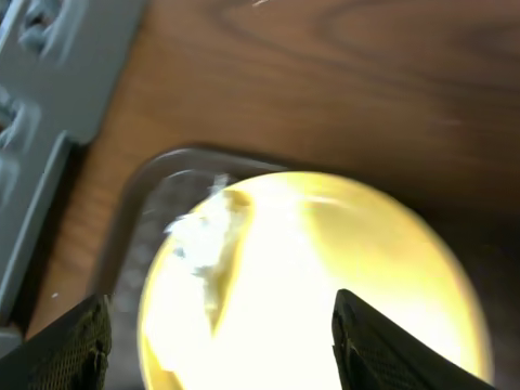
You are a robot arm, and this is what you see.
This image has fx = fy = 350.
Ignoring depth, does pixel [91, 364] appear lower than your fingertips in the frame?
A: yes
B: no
A
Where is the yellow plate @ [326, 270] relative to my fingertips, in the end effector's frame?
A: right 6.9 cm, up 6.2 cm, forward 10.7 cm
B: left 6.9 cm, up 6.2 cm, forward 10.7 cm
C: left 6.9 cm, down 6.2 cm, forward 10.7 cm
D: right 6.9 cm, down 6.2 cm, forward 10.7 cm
D
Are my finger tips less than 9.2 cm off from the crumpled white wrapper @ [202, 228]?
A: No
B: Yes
A
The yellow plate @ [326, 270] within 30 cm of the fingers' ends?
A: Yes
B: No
A
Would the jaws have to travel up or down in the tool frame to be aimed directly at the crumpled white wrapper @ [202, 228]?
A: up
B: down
B
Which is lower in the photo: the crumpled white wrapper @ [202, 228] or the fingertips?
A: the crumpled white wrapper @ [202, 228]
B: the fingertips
B
